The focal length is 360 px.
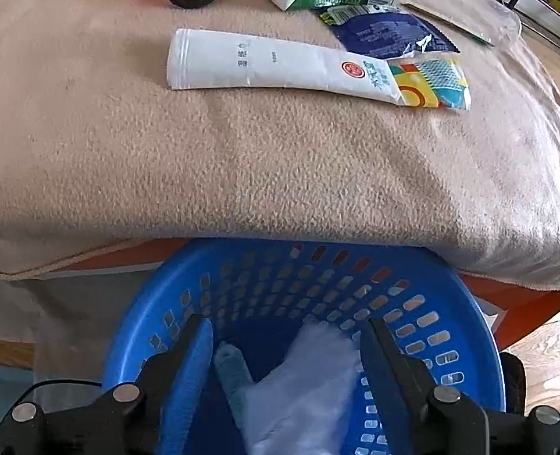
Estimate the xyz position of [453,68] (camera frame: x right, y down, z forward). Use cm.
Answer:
(12.5, -11.5, 21.8)

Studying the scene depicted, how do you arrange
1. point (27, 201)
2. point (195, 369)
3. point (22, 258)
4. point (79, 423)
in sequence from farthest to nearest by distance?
point (22, 258), point (27, 201), point (195, 369), point (79, 423)

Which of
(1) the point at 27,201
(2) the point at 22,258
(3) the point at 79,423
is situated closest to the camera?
(3) the point at 79,423

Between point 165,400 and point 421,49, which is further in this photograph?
point 421,49

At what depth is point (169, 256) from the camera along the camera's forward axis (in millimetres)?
196

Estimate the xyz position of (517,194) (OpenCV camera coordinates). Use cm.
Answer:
(16.5, -2.4, 21.0)

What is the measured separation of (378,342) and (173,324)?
16.2 cm

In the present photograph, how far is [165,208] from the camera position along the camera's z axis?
148 millimetres

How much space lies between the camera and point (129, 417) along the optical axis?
0.220 ft

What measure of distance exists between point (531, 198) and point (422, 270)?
3.94 inches

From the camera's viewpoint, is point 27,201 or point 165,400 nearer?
point 165,400

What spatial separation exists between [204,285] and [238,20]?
0.178m

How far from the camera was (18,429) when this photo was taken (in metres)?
0.056

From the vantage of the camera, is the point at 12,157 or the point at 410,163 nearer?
the point at 12,157

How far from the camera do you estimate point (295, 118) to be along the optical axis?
18.1cm

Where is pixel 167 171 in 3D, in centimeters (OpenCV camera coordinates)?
(-5.0, -2.5, 15.1)

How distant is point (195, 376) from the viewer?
96 mm

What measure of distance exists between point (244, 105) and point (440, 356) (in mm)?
235

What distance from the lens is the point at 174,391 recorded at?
7.9 cm

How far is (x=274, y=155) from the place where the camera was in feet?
0.552

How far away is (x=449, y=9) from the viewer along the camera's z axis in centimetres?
33.0

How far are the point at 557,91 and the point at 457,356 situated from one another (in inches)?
15.23

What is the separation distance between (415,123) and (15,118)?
227mm
